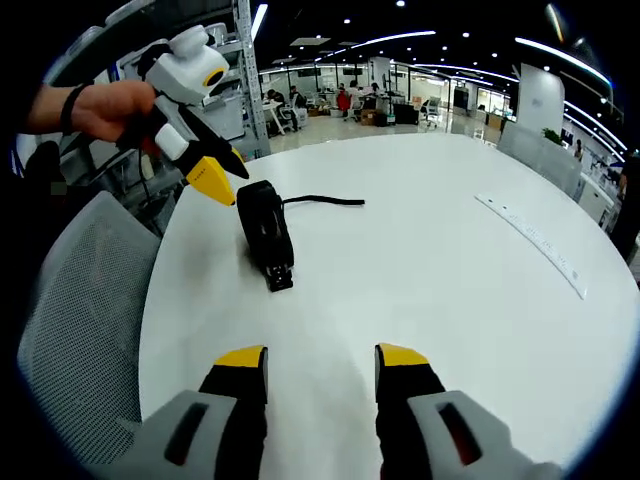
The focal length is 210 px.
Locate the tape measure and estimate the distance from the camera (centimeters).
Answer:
[265,230], 20.5 centimeters

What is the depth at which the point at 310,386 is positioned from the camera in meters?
0.143

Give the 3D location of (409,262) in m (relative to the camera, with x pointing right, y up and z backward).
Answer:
(0.099, -0.018, -0.230)

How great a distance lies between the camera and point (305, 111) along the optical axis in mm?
3968

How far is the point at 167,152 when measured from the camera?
13.2 centimetres

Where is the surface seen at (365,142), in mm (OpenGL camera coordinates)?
(129, 323, -590)

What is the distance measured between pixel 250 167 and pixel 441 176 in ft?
1.532

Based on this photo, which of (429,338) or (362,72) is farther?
(362,72)

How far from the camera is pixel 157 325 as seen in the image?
183 millimetres

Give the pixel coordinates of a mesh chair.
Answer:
(81, 301)

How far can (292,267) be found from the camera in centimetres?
23.9

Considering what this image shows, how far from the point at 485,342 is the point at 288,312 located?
0.199 metres

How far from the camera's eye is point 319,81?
4633 millimetres

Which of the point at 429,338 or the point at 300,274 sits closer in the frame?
the point at 429,338

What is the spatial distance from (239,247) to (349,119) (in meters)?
5.516

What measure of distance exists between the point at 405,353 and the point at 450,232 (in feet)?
0.769

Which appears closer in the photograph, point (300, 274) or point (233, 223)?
point (300, 274)

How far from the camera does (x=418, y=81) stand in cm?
374.2

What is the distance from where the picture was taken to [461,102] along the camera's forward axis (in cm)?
356.8
